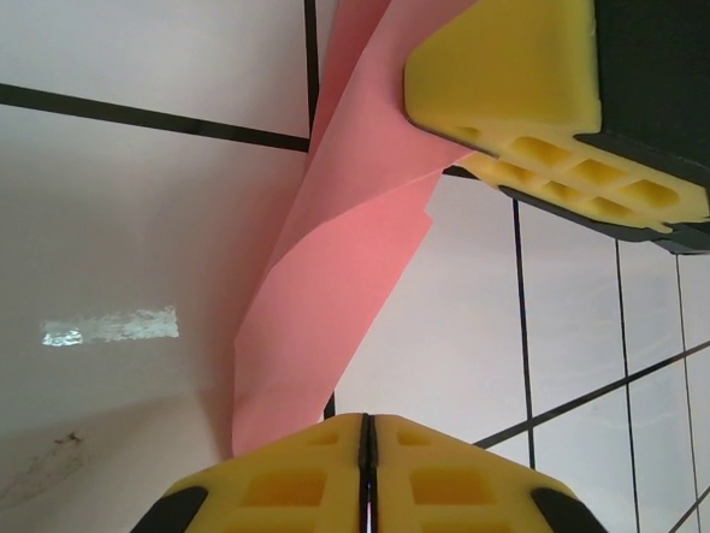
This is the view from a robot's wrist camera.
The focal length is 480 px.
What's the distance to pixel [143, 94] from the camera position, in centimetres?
10.5
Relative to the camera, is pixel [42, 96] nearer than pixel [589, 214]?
yes
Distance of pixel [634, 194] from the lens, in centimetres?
9.4
